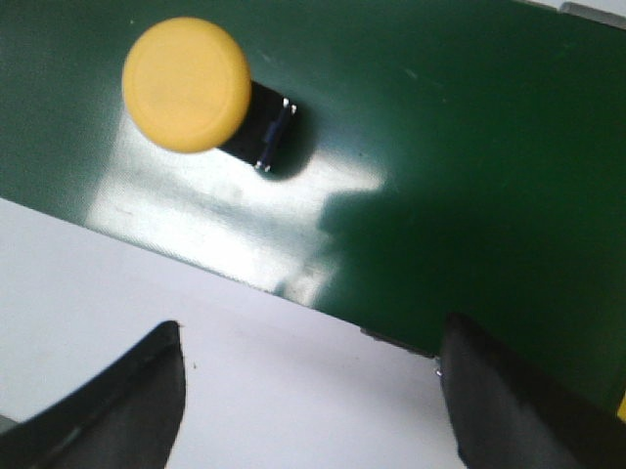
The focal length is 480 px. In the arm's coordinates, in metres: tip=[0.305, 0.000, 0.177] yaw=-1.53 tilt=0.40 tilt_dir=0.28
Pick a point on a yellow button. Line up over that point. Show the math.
Yellow button: pixel (186, 77)
Going straight down, the gripper lands at: (342, 302)
Gap right in the image ≈ -0.037 m
Gap up in the image ≈ 0.074 m
Image right, in the arm's axes = (cos(yaw), sin(yaw)) = (cos(-1.53), sin(-1.53)) = (0.041, -0.999)
Image up, in the arm's axes = (-sin(yaw), cos(yaw)) = (0.999, 0.041)
Move = gap right · image right + gap up · image up = -0.037 · (0.041, -0.999) + 0.074 · (0.999, 0.041) = (0.072, 0.040) m
New position = tip + move = (0.305, 0.000) + (0.072, 0.040) = (0.377, 0.040) m
Distance to move = √(0.072² + 0.040²) = 0.082 m
Already lined up (within 0.02 m)? 0.082 ≥ 0.02, so no
